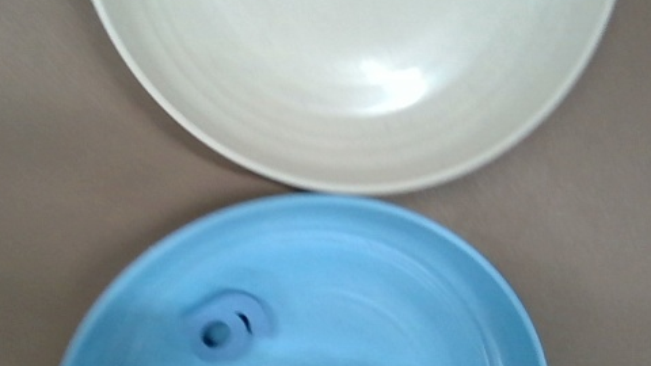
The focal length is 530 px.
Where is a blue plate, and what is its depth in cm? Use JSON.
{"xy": [380, 300], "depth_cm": 21.7}
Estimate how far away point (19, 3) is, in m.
0.20
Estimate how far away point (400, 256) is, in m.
0.21
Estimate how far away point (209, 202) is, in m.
0.21
